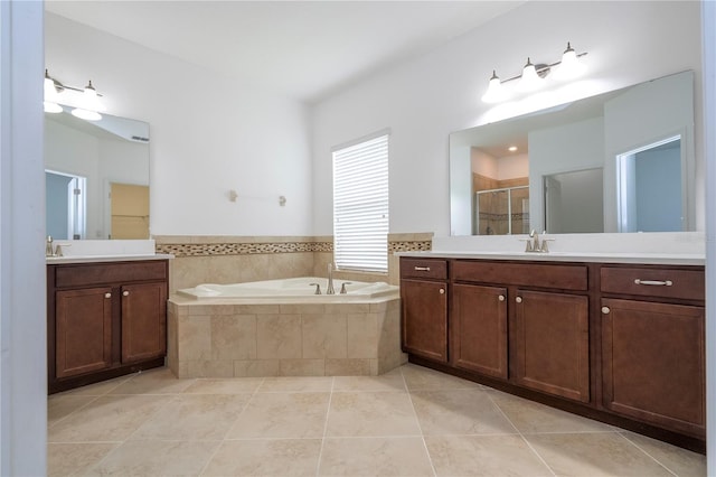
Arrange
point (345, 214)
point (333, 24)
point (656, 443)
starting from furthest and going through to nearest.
point (345, 214)
point (333, 24)
point (656, 443)

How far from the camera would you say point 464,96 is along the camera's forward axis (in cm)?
287

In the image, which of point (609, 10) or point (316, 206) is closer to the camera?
point (609, 10)

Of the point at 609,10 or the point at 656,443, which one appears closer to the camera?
the point at 656,443

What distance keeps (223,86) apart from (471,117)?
2.48m

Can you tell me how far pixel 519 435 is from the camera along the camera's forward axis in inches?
67.5

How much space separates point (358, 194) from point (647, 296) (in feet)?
8.71

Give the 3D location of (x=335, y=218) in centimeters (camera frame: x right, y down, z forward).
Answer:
(-27, -23, 401)

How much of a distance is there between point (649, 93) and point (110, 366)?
3918 mm

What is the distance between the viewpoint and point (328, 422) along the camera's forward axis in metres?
1.84

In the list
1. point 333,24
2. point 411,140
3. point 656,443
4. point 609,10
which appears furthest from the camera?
point 411,140

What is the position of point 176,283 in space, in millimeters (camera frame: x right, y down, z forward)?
(-1658, 413, 3092)

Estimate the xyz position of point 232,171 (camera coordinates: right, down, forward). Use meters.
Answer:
(-1.31, -0.70, 3.54)

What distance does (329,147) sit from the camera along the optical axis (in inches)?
159

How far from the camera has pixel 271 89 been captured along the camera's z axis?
3797 mm

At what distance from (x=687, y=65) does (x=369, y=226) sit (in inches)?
102

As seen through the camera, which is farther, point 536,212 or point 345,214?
point 345,214

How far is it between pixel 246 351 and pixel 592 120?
2.86 metres

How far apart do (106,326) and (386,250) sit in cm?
239

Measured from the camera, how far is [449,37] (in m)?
2.91

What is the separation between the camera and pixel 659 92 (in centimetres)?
197

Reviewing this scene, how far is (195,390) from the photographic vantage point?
2.27 m

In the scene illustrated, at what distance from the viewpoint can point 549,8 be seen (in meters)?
2.38
